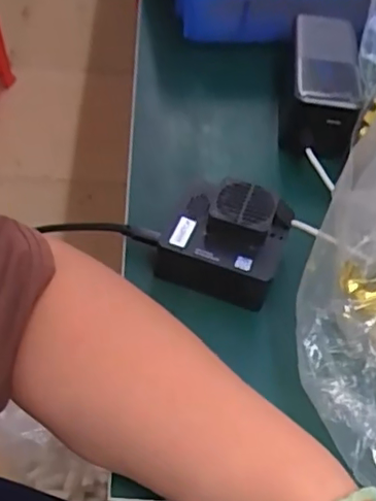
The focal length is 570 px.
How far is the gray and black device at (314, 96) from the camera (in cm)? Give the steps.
Edge pixels: (340, 18), (320, 158)
Actual size ≈ 12.0 cm
Size in pixels = √((340 - 320)² + (158 - 18)²) = 141 px
Distance = focal length · actual size / size in pixels = 570 · 12.0 / 141 = 48.5 cm
